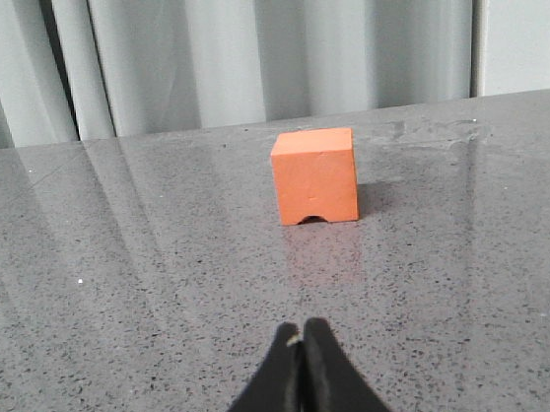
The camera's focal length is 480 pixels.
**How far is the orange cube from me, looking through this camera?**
about 35.5 centimetres

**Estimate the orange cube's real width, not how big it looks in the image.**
about 6.1 centimetres

